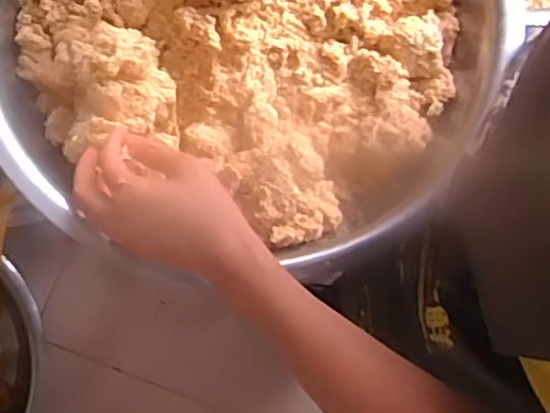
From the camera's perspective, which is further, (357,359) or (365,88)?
(365,88)

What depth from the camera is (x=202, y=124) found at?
53.4 cm

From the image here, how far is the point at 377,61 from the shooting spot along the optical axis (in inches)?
21.50

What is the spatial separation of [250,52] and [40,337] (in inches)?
32.48

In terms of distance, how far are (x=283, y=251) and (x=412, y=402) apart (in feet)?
0.496

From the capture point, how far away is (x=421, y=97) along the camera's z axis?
1.851 ft

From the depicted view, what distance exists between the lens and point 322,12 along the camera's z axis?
0.534 meters

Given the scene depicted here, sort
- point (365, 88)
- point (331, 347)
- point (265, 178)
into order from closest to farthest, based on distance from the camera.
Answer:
point (331, 347) < point (265, 178) < point (365, 88)

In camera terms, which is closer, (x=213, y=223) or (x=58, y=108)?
(x=213, y=223)

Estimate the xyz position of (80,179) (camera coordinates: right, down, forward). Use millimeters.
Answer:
(-136, -19, 440)

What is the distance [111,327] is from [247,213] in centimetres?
88.3

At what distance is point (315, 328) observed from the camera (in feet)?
1.320

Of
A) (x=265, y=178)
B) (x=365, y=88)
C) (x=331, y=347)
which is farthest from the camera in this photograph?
(x=365, y=88)

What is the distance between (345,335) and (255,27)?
25.8cm

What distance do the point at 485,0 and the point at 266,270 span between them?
33.6cm

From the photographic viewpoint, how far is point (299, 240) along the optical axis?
507mm

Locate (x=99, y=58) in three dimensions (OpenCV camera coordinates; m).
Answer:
(-0.133, -0.112, 0.472)

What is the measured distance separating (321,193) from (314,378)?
0.186 meters

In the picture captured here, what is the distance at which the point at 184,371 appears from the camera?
1351 mm

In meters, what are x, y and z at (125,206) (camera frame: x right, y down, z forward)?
(-0.096, 0.000, 0.407)

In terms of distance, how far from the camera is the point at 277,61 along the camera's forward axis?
0.531 meters

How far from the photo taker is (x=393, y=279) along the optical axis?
625mm

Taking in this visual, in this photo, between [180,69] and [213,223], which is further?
[180,69]
